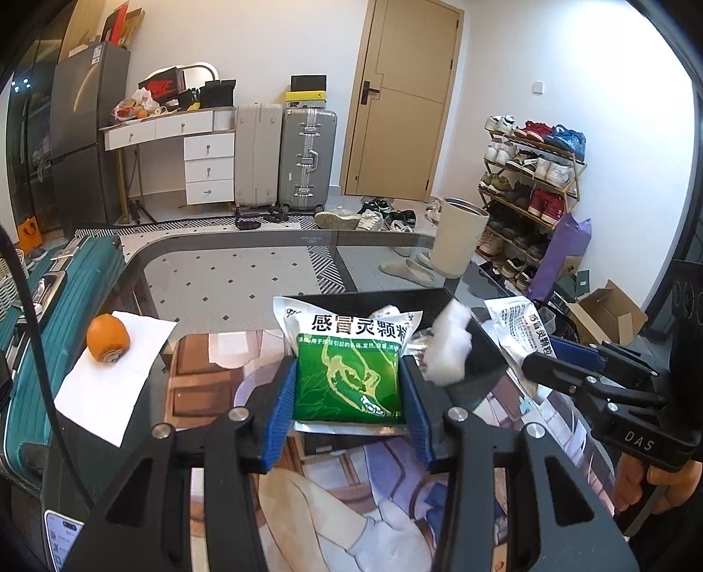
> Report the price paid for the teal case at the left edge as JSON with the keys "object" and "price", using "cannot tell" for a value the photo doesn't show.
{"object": "teal case", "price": "cannot tell"}
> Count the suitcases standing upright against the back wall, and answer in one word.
Two
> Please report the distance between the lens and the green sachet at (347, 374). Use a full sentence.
The camera sees the green sachet at (347, 374) at a depth of 11.2 cm.
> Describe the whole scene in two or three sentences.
A gripper with blue pads holds a green and white packet above a table covered with a cartoon-print mat, where a dark tray holds some white items and an orange fruit sits on a sheet of white paper. Behind the table is a room with a white desk, a fridge, luggage and a closed light-brown door. A rack full of shoes stands by the right wall, with more shoes on the floor.
